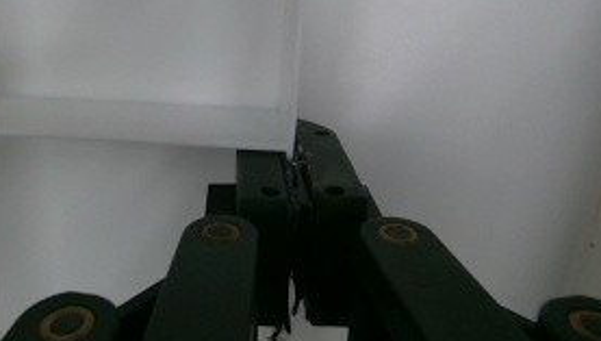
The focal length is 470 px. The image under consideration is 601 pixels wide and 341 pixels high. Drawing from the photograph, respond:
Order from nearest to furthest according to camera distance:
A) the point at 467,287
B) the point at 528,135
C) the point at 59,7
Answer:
1. the point at 467,287
2. the point at 59,7
3. the point at 528,135

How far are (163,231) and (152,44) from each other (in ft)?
0.151

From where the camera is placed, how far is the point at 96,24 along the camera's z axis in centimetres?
9.5

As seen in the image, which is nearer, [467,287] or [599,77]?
[467,287]

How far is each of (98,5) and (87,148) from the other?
33 millimetres

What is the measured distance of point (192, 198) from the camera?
0.112 metres

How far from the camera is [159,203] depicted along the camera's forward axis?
11.2 cm

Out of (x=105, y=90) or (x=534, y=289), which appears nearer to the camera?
(x=105, y=90)

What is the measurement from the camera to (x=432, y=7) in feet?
0.332

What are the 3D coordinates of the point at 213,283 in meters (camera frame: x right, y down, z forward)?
(-0.011, 0.015, 0.061)

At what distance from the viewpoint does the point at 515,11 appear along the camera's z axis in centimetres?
10.3

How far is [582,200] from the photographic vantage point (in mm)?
121

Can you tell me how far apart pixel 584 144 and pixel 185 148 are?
92 millimetres

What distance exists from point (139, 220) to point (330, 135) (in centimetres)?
5.1

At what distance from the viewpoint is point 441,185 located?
4.58 inches

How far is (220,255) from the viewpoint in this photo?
67 millimetres

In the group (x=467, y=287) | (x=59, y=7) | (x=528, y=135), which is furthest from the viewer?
(x=528, y=135)

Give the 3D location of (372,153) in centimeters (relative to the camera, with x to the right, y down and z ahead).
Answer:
(1.6, -0.4, 11.2)

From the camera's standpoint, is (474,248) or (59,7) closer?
(59,7)

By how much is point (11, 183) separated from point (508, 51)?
0.389 ft

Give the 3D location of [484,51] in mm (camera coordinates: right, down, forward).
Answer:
(39, -26, 106)

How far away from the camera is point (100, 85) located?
10.1cm
